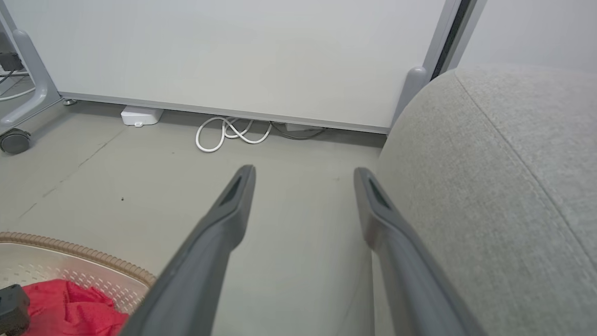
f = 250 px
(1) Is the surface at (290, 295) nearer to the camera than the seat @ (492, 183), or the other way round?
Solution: The seat @ (492, 183).
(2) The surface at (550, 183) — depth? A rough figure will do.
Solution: 5 inches.
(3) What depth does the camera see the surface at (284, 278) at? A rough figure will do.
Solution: 17 inches.
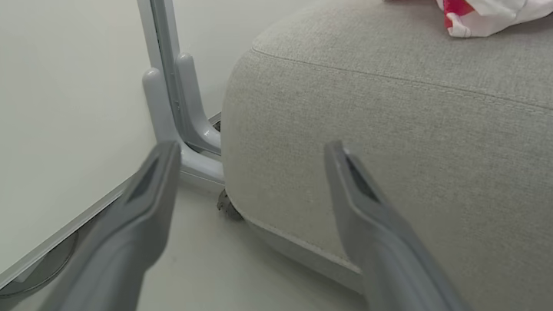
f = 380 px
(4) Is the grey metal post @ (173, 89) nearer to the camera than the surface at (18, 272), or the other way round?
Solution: The surface at (18, 272).
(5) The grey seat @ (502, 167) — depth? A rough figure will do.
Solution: 11 inches.
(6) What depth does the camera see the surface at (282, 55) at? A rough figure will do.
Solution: 15 inches.
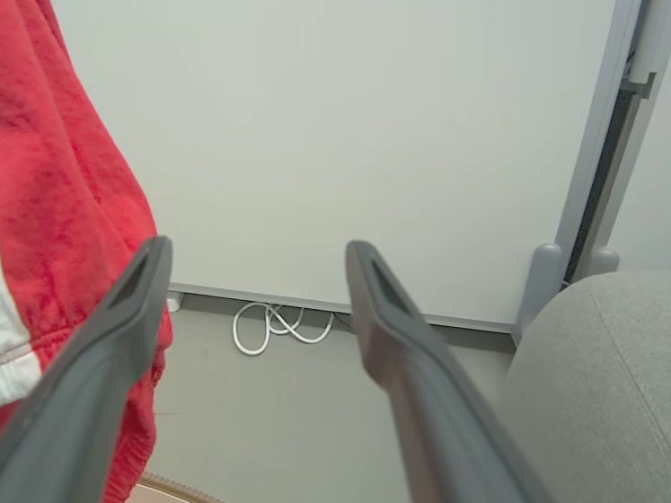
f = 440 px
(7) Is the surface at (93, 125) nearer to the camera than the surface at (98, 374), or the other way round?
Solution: The surface at (98, 374).
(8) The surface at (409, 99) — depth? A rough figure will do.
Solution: 26 inches.
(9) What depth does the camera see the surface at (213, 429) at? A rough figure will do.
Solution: 27 inches.
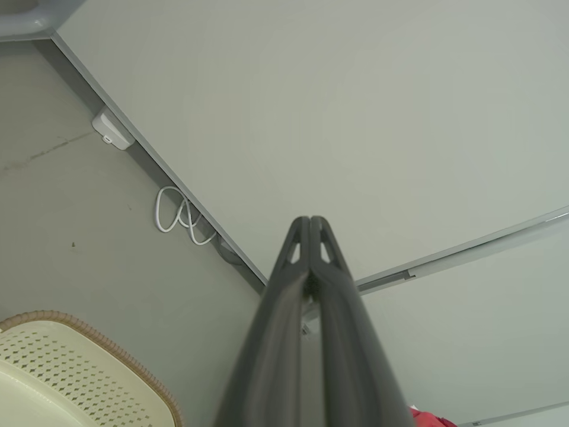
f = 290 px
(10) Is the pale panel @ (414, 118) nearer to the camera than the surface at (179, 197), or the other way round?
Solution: The pale panel @ (414, 118).
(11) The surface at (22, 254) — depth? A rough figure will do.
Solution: 20 inches.
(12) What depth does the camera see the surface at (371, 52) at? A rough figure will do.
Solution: 22 inches.
